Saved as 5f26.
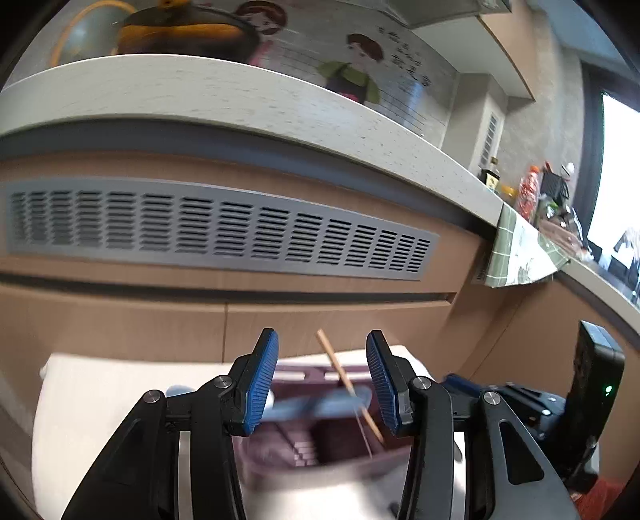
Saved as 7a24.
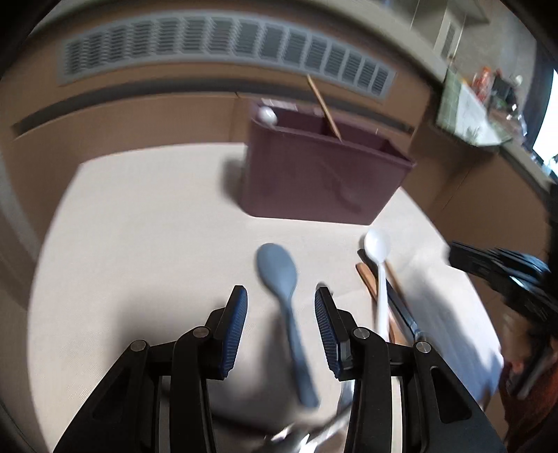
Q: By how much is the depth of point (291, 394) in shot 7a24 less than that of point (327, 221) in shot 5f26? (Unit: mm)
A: 133 mm
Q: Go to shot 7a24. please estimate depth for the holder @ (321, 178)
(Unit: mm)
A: 205 mm
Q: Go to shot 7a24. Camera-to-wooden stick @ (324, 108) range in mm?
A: 218 mm
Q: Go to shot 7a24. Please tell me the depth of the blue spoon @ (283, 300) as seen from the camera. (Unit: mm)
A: 169 mm
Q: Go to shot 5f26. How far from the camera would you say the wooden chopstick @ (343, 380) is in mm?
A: 195 mm
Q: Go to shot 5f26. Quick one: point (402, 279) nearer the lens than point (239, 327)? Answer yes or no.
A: No
